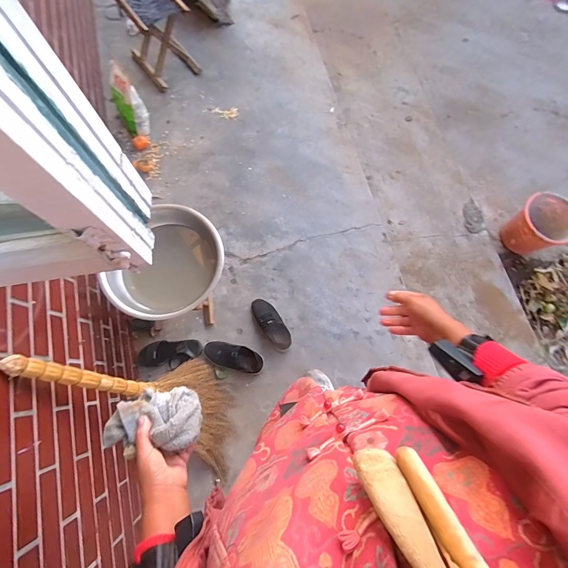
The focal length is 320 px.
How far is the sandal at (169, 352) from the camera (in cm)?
130.5
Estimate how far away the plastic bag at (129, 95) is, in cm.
152.9
